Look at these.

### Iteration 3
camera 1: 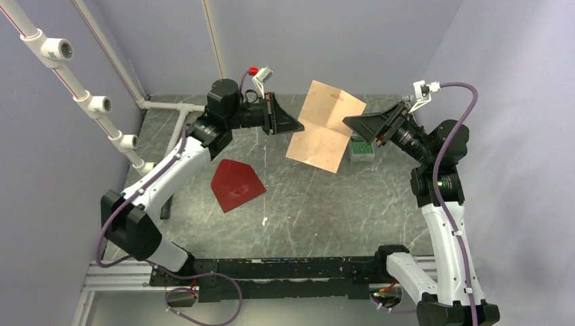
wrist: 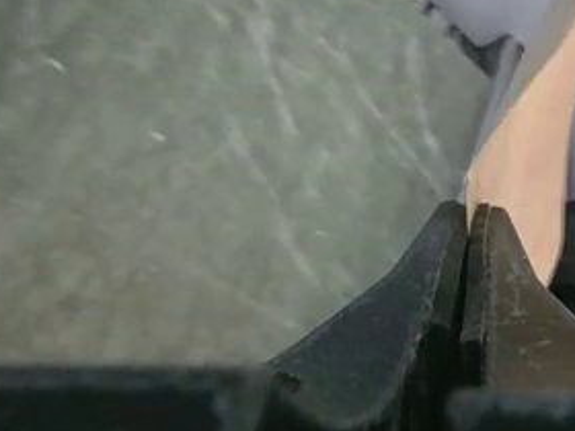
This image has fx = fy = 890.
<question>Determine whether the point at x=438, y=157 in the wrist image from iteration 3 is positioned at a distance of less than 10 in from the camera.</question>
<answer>No.</answer>

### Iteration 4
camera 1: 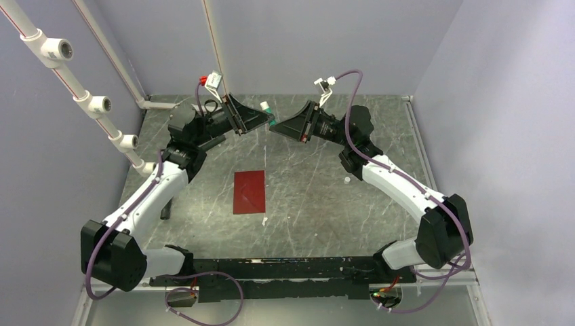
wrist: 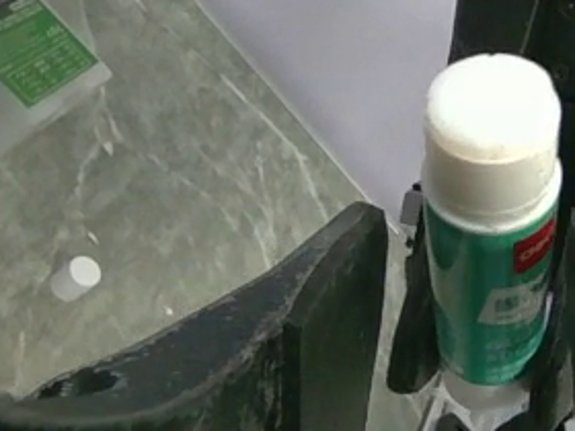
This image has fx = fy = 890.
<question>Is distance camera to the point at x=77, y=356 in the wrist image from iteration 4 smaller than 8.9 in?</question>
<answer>No.</answer>
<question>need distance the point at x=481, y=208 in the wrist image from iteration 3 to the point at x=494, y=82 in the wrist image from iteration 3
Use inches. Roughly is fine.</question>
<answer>26</answer>
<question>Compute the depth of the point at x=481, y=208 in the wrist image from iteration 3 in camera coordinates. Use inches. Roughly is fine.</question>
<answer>5</answer>
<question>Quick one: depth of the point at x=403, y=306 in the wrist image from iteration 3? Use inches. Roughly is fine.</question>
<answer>4</answer>
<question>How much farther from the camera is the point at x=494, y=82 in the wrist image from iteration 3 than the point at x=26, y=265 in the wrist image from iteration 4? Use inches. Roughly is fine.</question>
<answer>8</answer>
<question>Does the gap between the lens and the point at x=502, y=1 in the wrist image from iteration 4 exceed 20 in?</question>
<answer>No.</answer>
